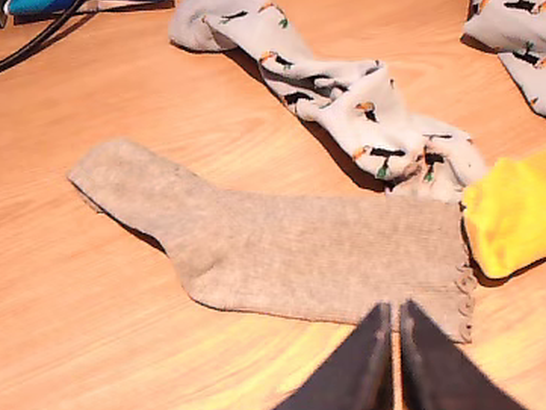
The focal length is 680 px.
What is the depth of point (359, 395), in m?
0.09
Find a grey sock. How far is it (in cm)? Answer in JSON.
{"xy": [312, 257], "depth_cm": 37.0}
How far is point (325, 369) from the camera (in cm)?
10.2
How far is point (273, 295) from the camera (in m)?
0.37
